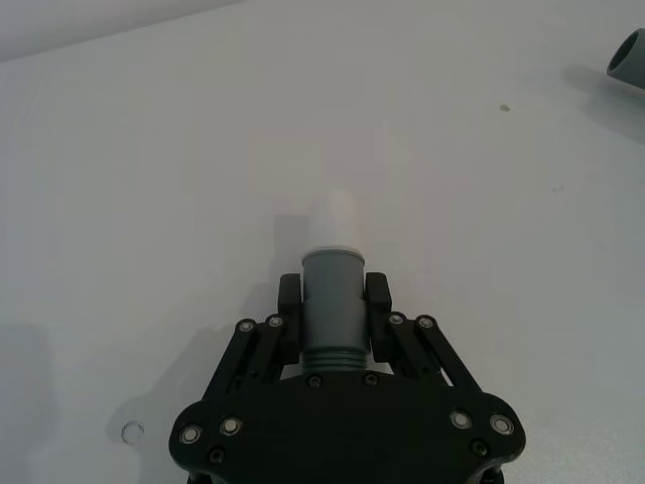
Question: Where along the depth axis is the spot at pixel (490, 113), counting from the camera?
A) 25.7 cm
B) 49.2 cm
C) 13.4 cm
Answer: A) 25.7 cm

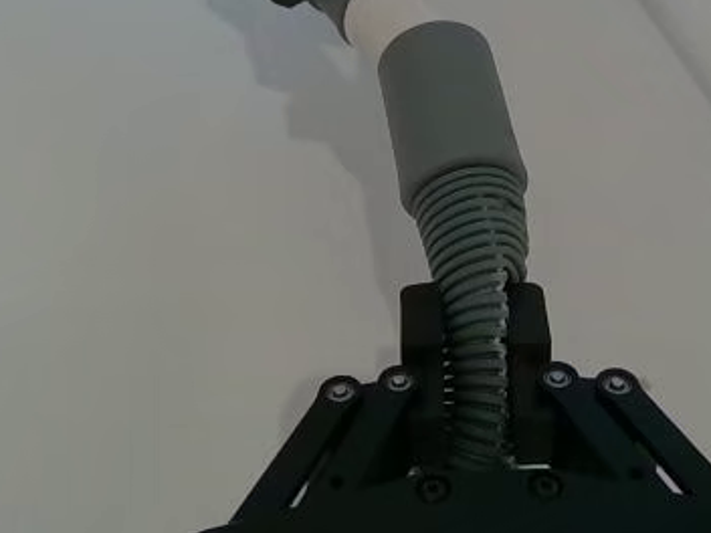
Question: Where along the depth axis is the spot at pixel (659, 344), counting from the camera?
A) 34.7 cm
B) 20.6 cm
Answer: A) 34.7 cm

